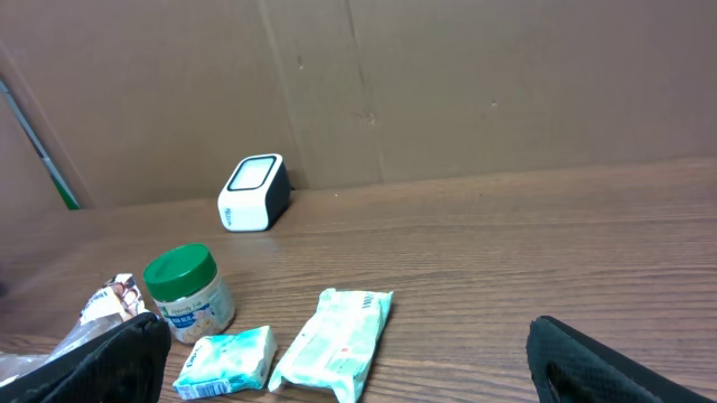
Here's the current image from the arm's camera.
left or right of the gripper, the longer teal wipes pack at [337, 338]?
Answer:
left
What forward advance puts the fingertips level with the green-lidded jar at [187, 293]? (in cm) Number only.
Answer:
20.6
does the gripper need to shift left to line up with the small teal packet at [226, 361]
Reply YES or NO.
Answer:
YES
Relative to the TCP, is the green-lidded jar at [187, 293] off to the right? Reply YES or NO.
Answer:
NO
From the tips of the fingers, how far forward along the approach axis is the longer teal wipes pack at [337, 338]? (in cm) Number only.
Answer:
16.3
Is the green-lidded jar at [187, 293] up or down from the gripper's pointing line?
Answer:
down
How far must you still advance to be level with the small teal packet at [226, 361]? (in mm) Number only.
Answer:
147
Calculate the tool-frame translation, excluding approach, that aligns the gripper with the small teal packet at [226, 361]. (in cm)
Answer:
left by 10.9, down by 17.8
